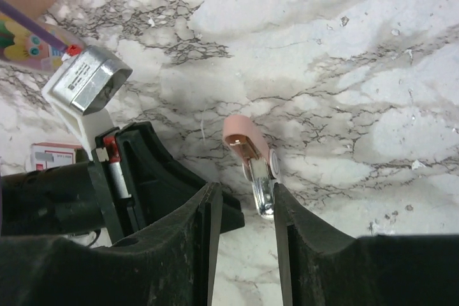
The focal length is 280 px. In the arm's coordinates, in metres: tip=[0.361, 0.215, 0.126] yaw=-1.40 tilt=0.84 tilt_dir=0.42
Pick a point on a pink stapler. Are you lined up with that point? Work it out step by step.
Pink stapler: pixel (243, 140)
Going straight down, the gripper lands at: (281, 167)
Offset right in the picture: about -0.016 m
Offset up in the picture: about 0.025 m
Picture right, in the arm's axes = (cos(yaw), sin(yaw)) = (cos(-1.40), sin(-1.40)) = (0.170, -0.985)
Picture up, in the arm's axes = (-sin(yaw), cos(yaw)) = (0.985, 0.170)
Move = offset right * picture right + offset up * picture up = -0.016 * (0.170, -0.985) + 0.025 * (0.985, 0.170) = (0.022, 0.020) m
Target = tip + move = (0.361, 0.215) + (0.022, 0.020) = (0.383, 0.235) m
Length of the move = sqrt(0.022^2 + 0.020^2) = 0.030 m
Lined up (within 0.02 m)? 0.030 >= 0.02, so no
